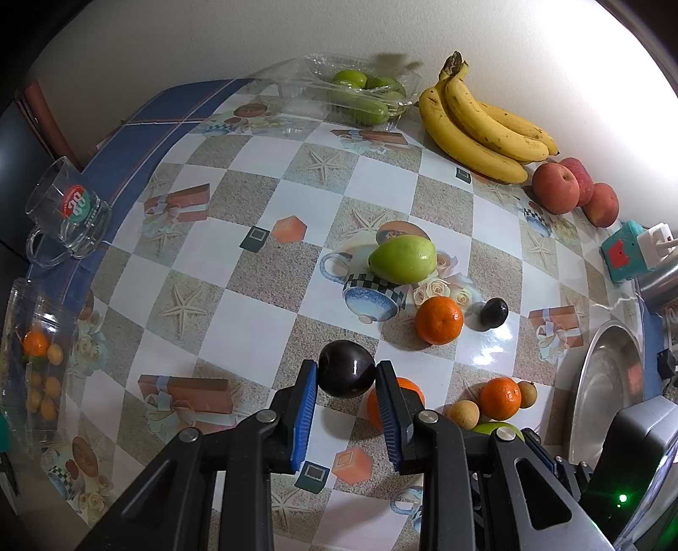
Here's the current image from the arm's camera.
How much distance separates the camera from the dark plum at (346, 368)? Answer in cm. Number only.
11.5
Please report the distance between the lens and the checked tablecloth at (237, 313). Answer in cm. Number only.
20.0
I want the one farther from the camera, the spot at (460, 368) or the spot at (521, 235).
spot at (521, 235)
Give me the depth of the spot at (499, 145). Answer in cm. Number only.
23.2
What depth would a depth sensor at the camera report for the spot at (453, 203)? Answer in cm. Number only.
24.8
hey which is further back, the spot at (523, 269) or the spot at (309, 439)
spot at (523, 269)
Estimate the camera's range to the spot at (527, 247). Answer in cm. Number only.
24.0
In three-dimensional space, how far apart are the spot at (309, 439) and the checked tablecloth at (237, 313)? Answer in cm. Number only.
11.5
